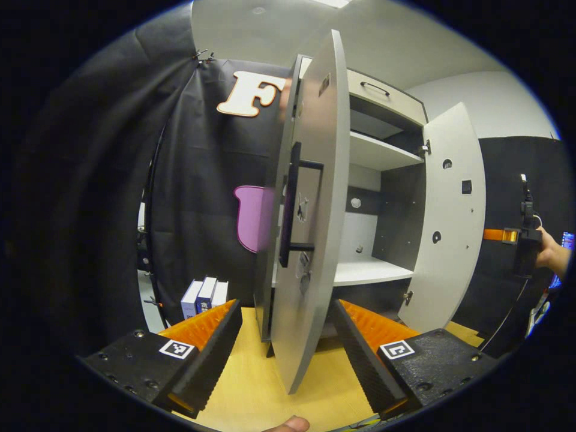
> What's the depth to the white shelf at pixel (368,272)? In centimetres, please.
About 54.2 cm
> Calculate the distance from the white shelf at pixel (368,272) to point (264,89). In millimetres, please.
About 918 mm
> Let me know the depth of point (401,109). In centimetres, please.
About 48.1 cm
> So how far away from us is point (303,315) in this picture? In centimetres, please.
About 19.9 cm
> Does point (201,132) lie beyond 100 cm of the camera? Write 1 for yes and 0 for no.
0
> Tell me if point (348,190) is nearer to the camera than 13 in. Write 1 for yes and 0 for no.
0
